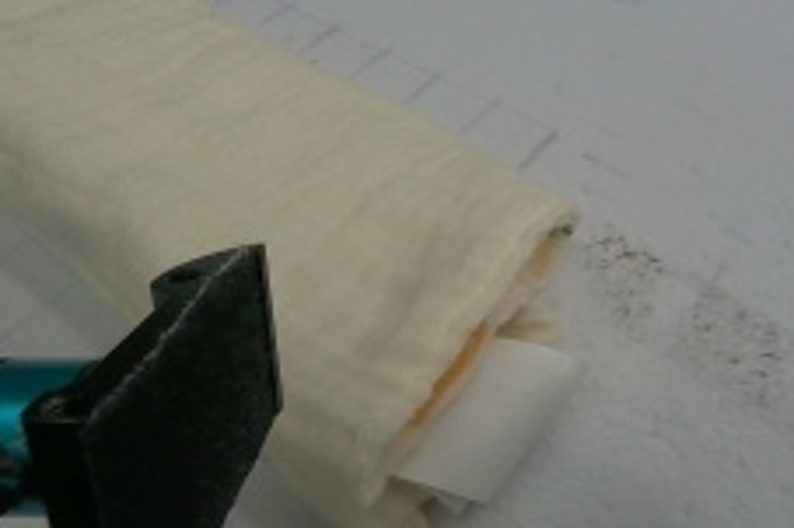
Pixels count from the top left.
Toward which side of the image, left or right, must the cream cloth located at column 162, row 138 move to be horizontally centred?
right
Pretend the robot grabs the cream cloth located at column 162, row 138 and brings it to the small white tag. Does the gripper carry it left or right in the frame?
right
Which direction in the image, down or up, should the cream cloth located at column 162, row 138 be moved toward the small white tag?
down
